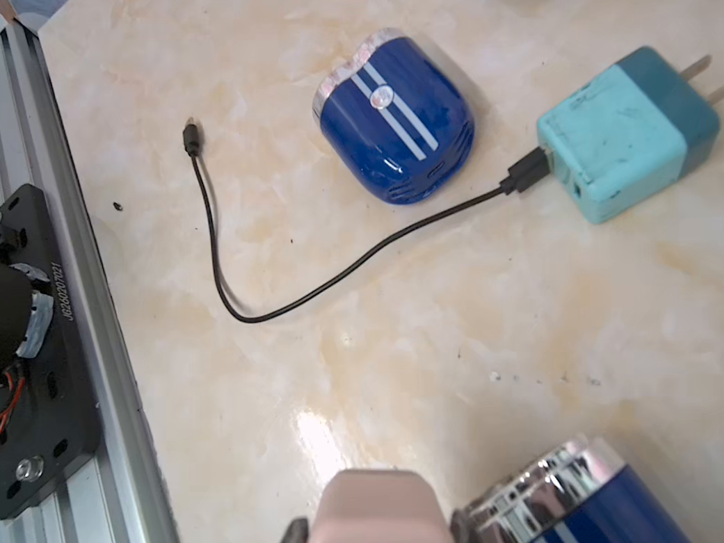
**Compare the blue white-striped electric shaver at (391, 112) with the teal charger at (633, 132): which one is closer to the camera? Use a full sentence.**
Between the blue white-striped electric shaver at (391, 112) and the teal charger at (633, 132), the one more in the foreground is the teal charger.

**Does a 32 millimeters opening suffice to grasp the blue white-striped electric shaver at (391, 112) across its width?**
No

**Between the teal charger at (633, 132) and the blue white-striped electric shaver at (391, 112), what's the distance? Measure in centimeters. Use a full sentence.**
In the real scene, the teal charger at (633, 132) and the blue white-striped electric shaver at (391, 112) are separated by 8.9 centimeters, point to point.

